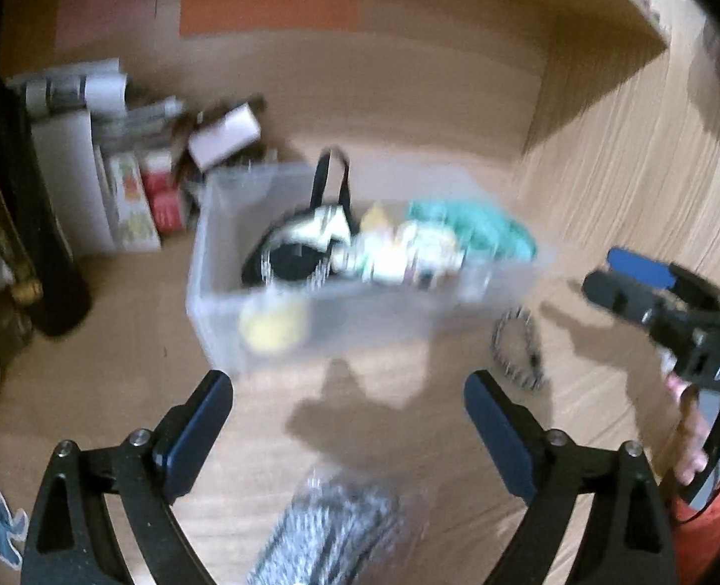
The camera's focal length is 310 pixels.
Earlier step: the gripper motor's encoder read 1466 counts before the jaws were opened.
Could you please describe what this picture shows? A gripper's two dark jaws face a wooden surface holding a translucent plastic bin of assorted items, with a bracelet-like loop, a grey item in clear plastic, a dark bottle-like object and a stack of papers around it, and part of another gripper and a hand at the right.
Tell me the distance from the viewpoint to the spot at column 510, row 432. 7.2 centimeters
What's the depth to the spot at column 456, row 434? 16.8 centimeters
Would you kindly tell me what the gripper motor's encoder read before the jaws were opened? The encoder read 1466 counts before the jaws were opened.
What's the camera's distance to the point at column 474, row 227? 19.3 centimeters
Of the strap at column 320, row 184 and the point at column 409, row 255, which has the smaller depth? The point at column 409, row 255
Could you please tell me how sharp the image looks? Rather blurry overall.
